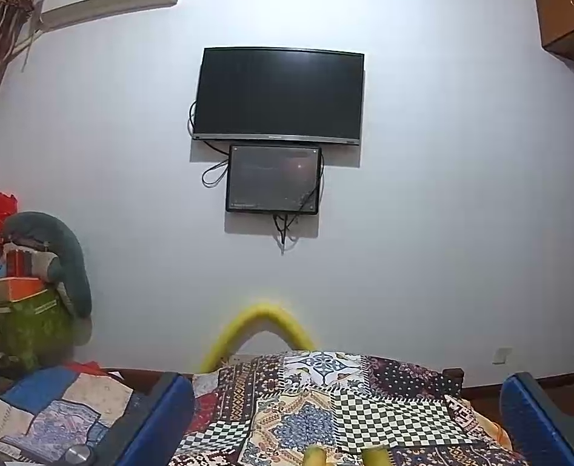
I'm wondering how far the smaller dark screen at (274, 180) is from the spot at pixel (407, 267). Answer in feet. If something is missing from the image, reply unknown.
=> 2.4 feet
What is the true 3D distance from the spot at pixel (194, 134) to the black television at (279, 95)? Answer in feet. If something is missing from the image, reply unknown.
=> 1.3 feet
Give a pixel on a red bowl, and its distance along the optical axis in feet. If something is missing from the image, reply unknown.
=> unknown
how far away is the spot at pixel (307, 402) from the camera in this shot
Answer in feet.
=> 2.3 feet
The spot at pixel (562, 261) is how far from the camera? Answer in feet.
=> 5.4 feet
